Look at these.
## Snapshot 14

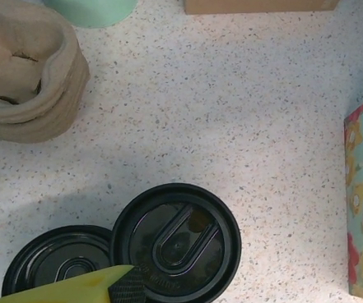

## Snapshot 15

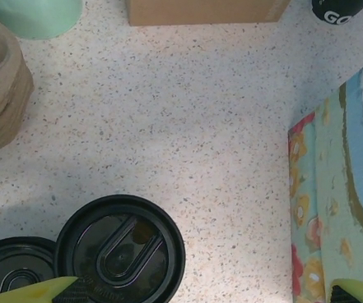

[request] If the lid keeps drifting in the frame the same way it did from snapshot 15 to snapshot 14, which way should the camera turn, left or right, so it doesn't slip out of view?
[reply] Right.
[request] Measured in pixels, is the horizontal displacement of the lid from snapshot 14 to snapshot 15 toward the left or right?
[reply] Left.
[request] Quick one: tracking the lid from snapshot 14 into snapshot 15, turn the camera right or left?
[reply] Left.
